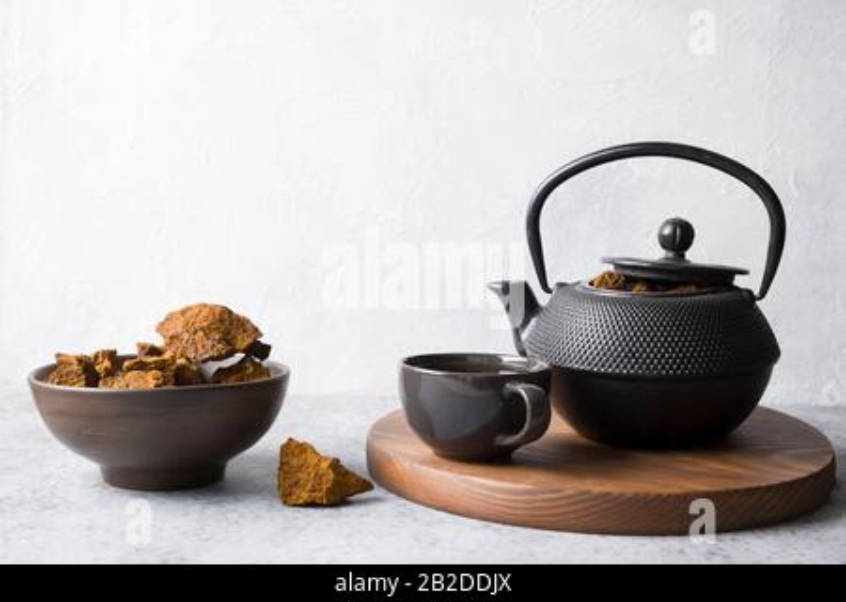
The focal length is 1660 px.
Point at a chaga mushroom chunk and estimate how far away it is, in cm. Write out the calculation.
Location: (207, 333)
Opposite edges: (156, 330), (260, 335)
Apparent span = sqrt((260 - 156)^2 + (335 - 330)^2) = 104 px
Physical span ≈ 6.4 cm
Depth = focal length * physical span / apparent span = 1660 * 6.4 / 104 = 102.2 cm
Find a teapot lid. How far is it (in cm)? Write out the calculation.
Location: (675, 260)
Opposite edges: (602, 258), (747, 269)
Apparent span = sqrt((747 - 602)^2 + (269 - 258)^2) = 145 px
Physical span ≈ 9.2 cm
Depth = focal length * physical span / apparent span = 1660 * 9.2 / 145 = 105.3 cm
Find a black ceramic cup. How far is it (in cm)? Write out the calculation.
Location: (474, 403)
Opposite edges: (401, 396), (549, 411)
Apparent span = sqrt((549 - 401)^2 + (411 - 396)^2) = 149 px
Physical span ≈ 8.8 cm
Depth = focal length * physical span / apparent span = 1660 * 8.8 / 149 = 98.0 cm
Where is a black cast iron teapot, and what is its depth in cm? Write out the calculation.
Location: (653, 332)
Opposite edges: (630, 444), (683, 147)
Apparent span = sqrt((683 - 630)^2 + (444 - 147)^2) = 302 px
Physical span ≈ 18.6 cm
Depth = focal length * physical span / apparent span = 1660 * 18.6 / 302 = 102.2 cm
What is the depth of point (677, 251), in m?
1.06
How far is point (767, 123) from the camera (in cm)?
135.9
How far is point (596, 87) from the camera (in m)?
1.37
